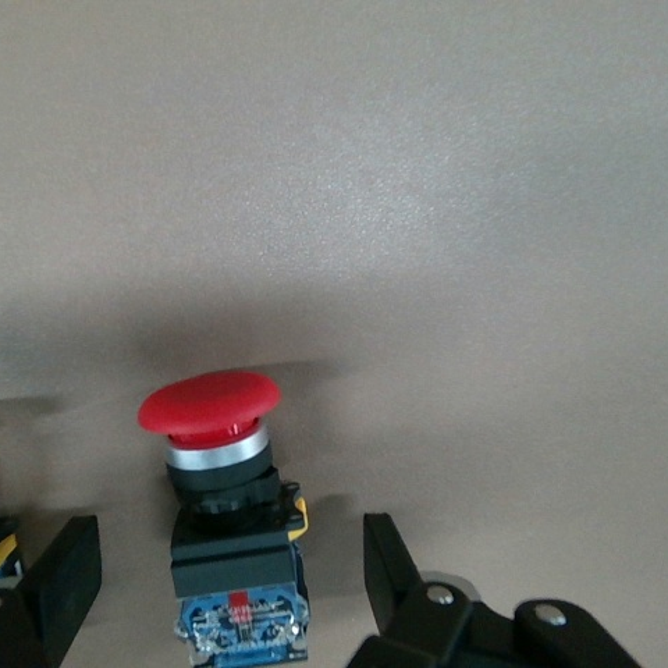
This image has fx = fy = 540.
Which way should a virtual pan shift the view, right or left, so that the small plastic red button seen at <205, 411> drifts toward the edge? right
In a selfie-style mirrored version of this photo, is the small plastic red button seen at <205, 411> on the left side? no
